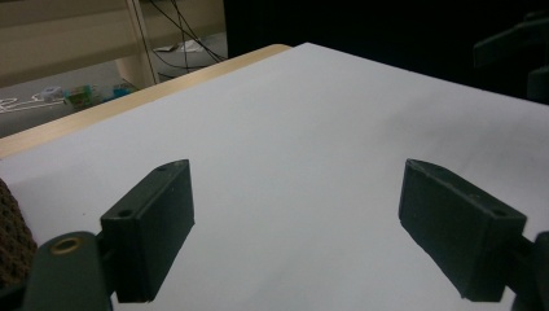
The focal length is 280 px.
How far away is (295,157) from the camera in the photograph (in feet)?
1.107

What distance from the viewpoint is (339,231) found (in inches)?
10.09

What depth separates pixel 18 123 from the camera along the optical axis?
1557 millimetres

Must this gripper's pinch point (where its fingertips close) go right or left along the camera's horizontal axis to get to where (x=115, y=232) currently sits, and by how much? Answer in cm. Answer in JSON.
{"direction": "left", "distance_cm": 4.7}

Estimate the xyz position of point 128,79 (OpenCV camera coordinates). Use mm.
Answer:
(-985, -511, 1883)

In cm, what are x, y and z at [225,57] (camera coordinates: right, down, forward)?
(-37.2, -74.2, 212.8)

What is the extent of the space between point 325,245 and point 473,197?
18.6 cm

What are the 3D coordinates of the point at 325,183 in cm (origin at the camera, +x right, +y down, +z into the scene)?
(5.4, 3.0, 30.3)

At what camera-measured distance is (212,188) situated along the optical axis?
0.298 m

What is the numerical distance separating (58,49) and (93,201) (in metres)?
1.380

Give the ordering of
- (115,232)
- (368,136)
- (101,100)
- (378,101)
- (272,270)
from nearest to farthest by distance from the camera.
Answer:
(115,232), (272,270), (368,136), (378,101), (101,100)

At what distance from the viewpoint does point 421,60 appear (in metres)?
0.918

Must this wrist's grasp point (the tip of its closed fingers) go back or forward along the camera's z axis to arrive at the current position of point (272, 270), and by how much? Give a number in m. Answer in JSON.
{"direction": "forward", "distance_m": 0.114}

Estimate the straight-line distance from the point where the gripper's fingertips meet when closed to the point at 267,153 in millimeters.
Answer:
231

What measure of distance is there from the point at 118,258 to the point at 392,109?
0.428 meters

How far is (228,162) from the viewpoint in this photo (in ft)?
1.080

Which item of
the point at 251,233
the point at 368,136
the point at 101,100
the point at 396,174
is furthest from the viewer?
the point at 101,100

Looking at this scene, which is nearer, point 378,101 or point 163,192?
point 163,192

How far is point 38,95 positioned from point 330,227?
7.338ft

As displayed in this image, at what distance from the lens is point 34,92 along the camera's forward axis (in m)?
1.820

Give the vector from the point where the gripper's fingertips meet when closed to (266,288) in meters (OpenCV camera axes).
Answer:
(-0.016, 0.095, 0.102)

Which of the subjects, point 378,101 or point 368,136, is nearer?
point 368,136

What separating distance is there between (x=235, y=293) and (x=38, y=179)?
263 mm

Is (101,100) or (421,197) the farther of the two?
(101,100)

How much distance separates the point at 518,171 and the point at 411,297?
224 mm

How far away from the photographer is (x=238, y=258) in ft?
0.773

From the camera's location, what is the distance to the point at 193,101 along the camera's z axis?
1.448ft
